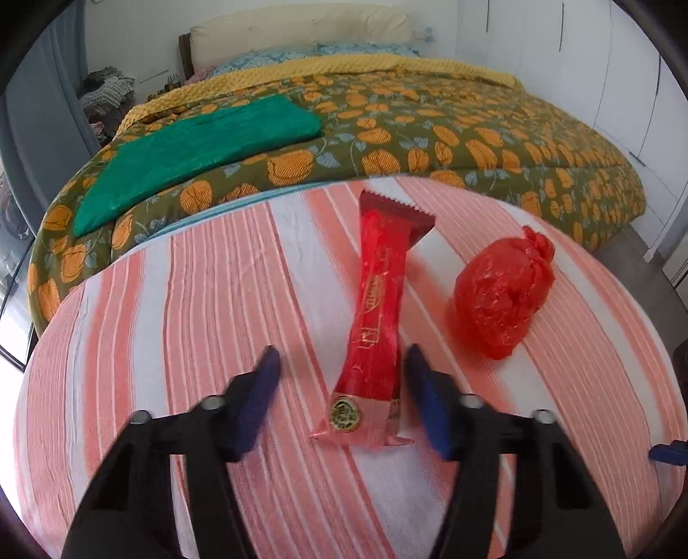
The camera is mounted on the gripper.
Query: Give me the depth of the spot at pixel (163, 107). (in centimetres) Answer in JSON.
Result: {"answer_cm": 50.1}
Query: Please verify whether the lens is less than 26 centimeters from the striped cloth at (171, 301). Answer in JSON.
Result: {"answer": true}
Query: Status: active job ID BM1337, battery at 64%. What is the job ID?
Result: The job ID is BM1337.
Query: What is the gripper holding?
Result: The gripper's jaws are open and it isn't holding anything.
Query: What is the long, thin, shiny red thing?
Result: It is a slim sealed packet with crimped ends.
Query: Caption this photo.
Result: Two red items on a striped cloth near a bed
